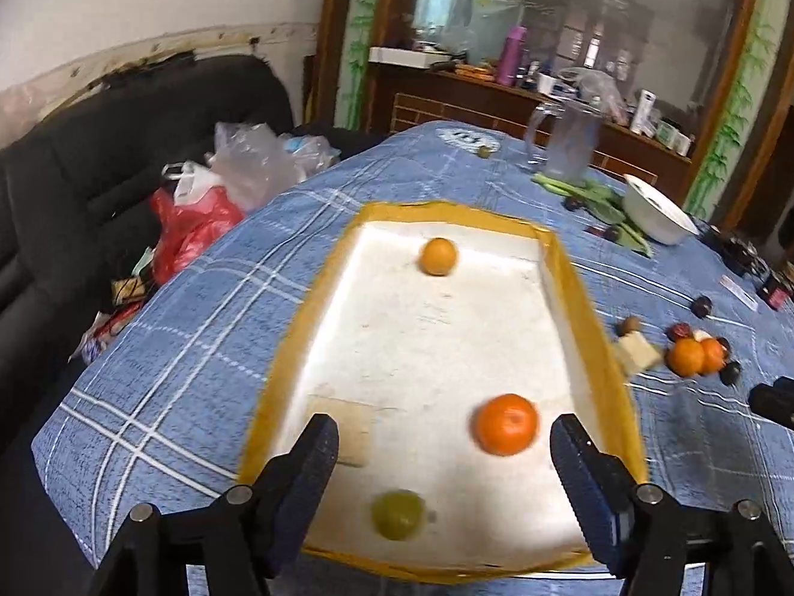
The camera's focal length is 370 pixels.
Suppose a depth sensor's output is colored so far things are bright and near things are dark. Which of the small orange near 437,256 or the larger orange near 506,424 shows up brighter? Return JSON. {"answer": "the small orange"}
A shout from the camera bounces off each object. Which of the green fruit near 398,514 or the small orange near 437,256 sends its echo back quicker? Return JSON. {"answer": "the green fruit"}
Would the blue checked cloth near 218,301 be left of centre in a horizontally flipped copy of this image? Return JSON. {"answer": "no"}
